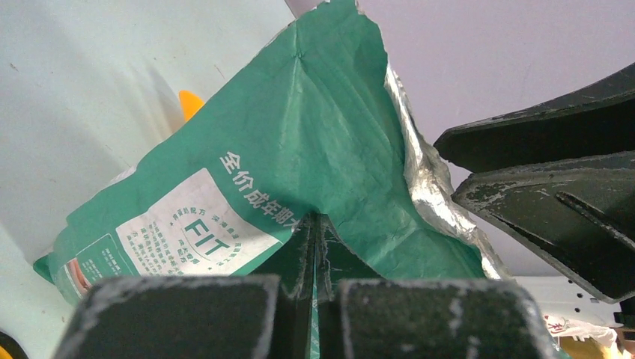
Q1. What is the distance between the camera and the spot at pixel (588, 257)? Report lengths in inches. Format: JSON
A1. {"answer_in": 5.2}

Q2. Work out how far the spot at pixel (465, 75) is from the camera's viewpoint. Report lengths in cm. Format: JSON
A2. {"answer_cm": 60.9}

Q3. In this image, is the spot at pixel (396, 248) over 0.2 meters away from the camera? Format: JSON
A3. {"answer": false}

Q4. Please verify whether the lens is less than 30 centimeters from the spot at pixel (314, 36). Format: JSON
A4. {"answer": true}

